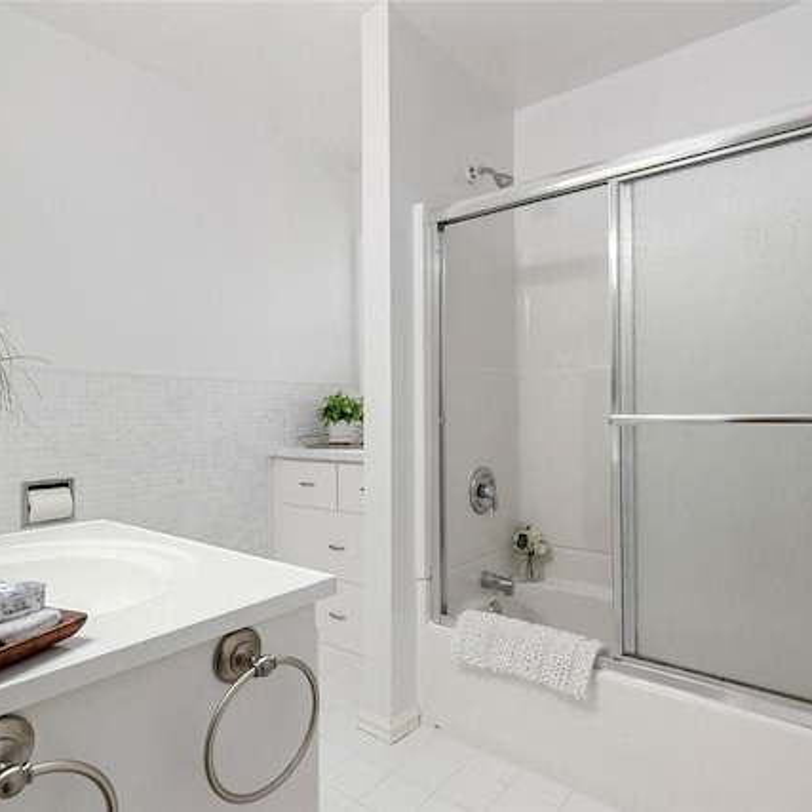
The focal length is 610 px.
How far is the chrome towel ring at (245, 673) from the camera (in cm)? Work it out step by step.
Edge pixels: (252, 629), (231, 804)
Real size ≈ 21.9 cm
Size in pixels = √((252 − 231)² + (804 − 629)²) = 176 px
Distance from the camera = focal length × real size / size in pixels = 610 × 21.9 / 176 = 75.9 cm
